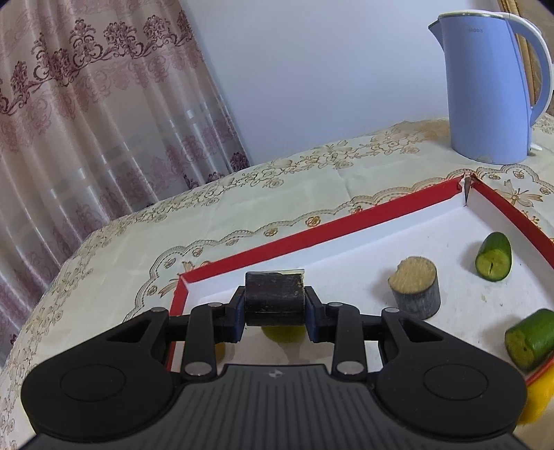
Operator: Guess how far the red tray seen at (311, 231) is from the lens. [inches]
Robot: Roughly 9.3 in
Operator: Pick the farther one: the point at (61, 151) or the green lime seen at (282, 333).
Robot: The point at (61, 151)
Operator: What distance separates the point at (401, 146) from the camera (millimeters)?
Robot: Roughly 403 mm
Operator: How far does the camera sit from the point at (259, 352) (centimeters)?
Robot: Roughly 18.6 cm
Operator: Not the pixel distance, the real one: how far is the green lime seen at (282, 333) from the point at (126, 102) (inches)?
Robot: Roughly 38.1 in
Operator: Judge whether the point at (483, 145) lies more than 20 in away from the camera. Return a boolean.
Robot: False
